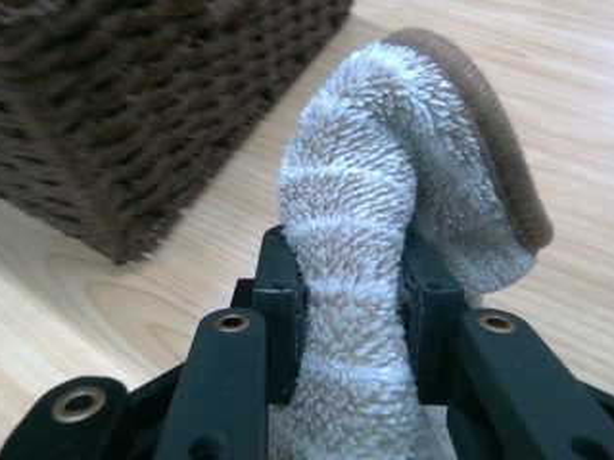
1. Find the folded grey towel. Give the pixel, then the depth in millimeters. Return JSON.
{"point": [377, 219], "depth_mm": 86}
2. delta depth the surface at 574,188 vs the surface at 421,200, in millimeters? Return JSON.
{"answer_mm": 130}
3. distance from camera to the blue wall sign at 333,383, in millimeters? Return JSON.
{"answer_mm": null}
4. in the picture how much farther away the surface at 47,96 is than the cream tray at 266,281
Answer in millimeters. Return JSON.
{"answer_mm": null}
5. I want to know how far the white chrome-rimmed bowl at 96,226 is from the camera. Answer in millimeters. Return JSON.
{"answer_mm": null}
6. How far does the surface at 565,340 lie from the point of view of this shot, in millimeters? Return JSON.
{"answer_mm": 181}
